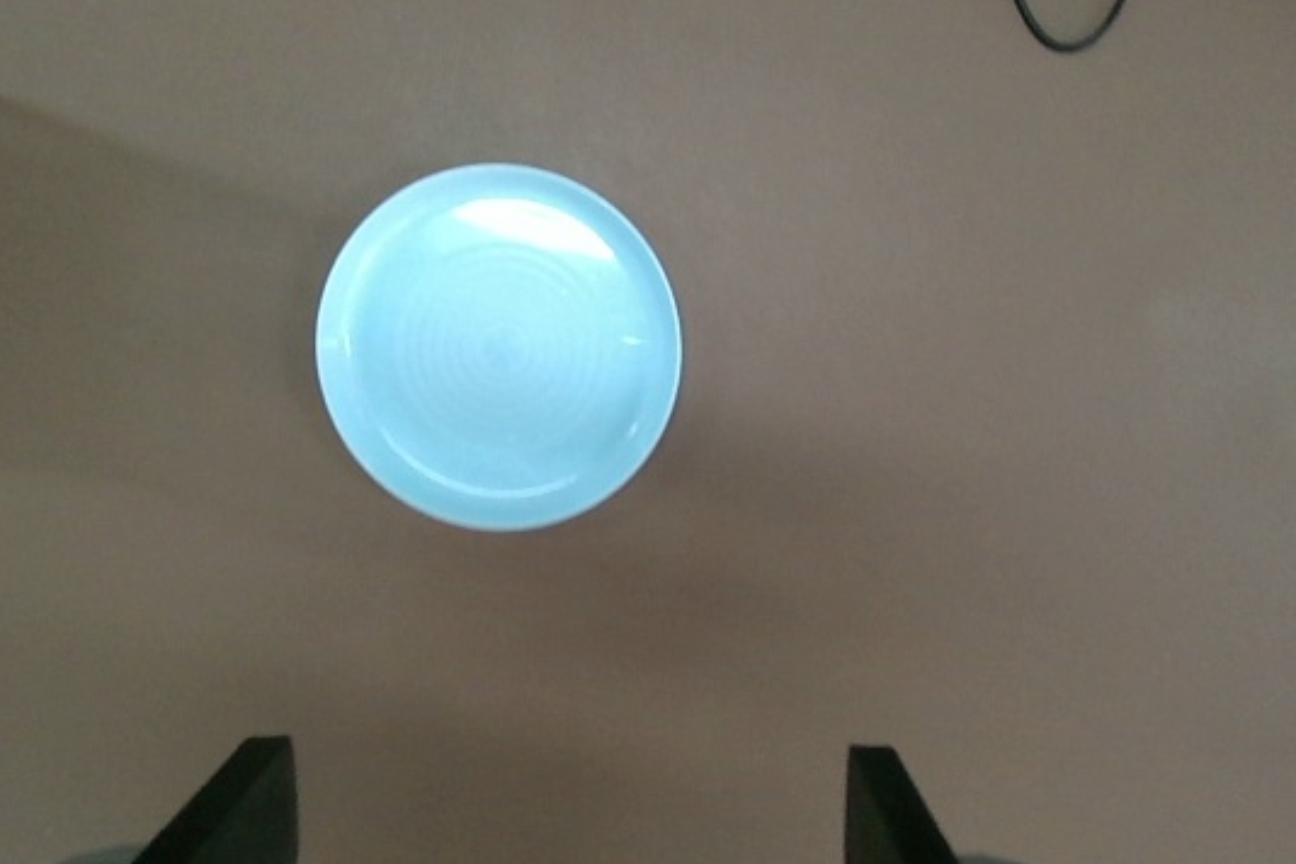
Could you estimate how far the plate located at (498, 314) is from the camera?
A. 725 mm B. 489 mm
B
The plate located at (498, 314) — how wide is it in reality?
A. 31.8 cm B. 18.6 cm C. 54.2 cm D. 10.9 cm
B
